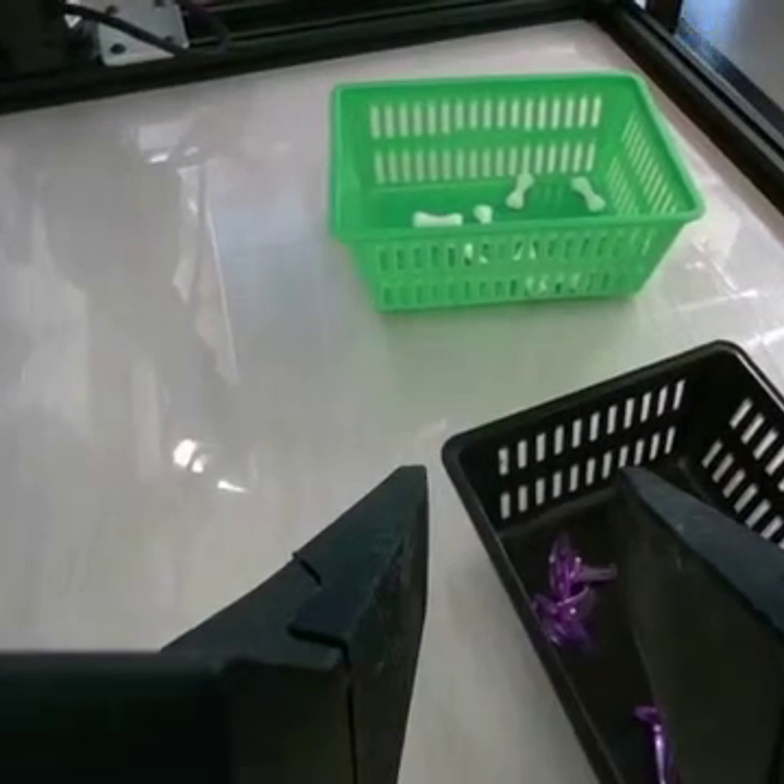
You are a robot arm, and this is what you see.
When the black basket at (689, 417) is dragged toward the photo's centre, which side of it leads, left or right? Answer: left
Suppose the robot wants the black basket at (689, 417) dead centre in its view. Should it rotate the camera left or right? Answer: right
